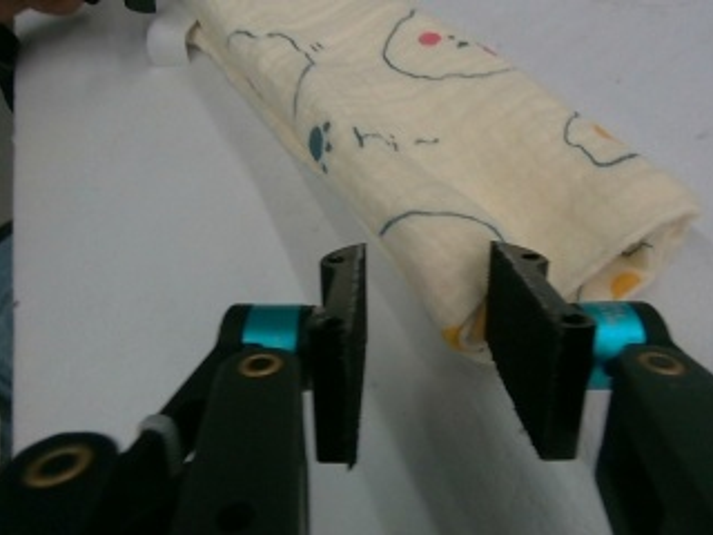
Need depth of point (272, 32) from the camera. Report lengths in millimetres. roughly 195 mm
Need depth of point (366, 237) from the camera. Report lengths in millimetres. roughly 156 mm
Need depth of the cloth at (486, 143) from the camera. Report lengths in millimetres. roughly 139 mm
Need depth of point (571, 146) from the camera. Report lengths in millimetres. roughly 118 mm
